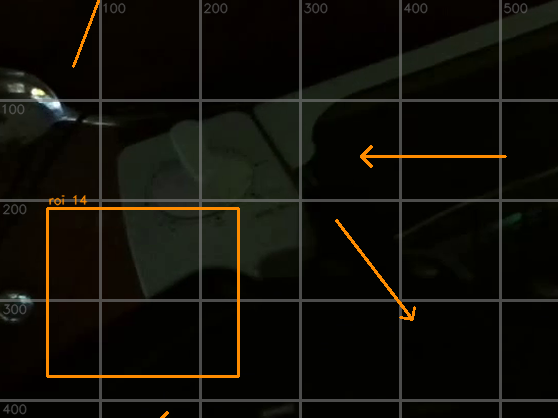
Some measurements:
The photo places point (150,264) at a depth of twenty-six centimetres.
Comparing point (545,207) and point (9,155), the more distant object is point (9,155).
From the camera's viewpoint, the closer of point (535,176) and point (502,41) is point (535,176).
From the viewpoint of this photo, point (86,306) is thirty-nine centimetres away.
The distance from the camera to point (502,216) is twenty-six centimetres.
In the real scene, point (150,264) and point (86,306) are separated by fourteen centimetres, point to point.
